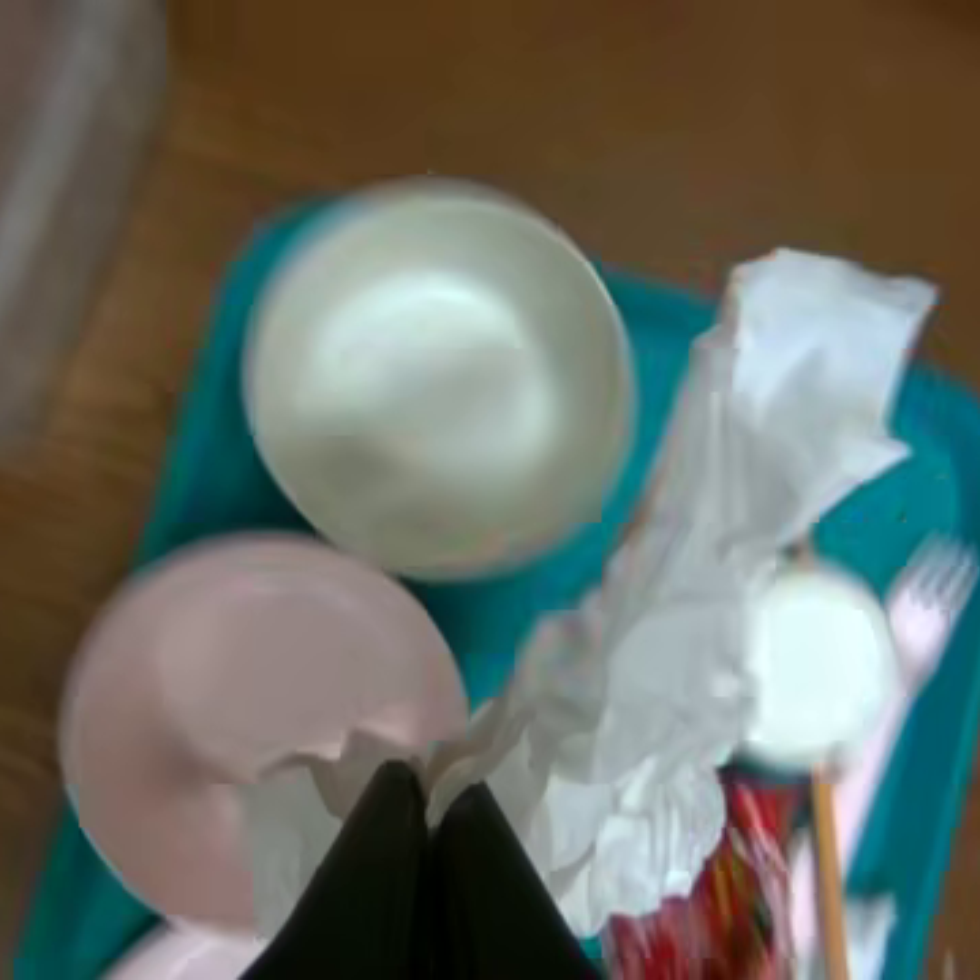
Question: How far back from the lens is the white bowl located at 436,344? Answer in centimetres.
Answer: 31.2 cm

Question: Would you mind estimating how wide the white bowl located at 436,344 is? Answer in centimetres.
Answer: 12.2 cm

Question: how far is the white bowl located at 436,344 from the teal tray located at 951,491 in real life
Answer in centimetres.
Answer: 20.5 cm

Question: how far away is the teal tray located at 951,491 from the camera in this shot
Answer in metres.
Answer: 0.336 m

